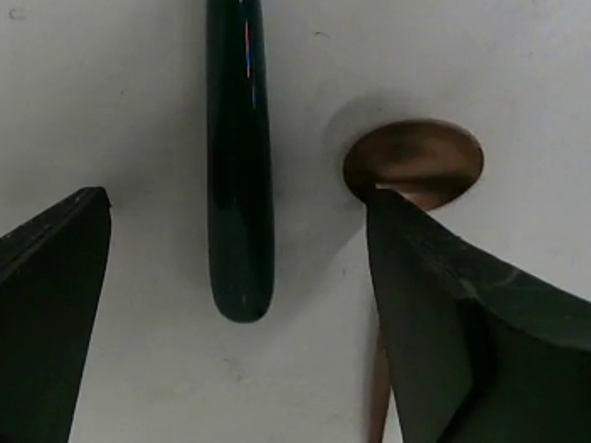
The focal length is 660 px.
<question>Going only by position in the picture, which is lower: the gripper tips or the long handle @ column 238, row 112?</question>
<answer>the gripper tips</answer>
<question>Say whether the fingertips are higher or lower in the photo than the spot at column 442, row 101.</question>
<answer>lower</answer>
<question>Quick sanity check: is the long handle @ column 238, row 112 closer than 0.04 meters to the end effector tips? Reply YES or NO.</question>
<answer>YES</answer>
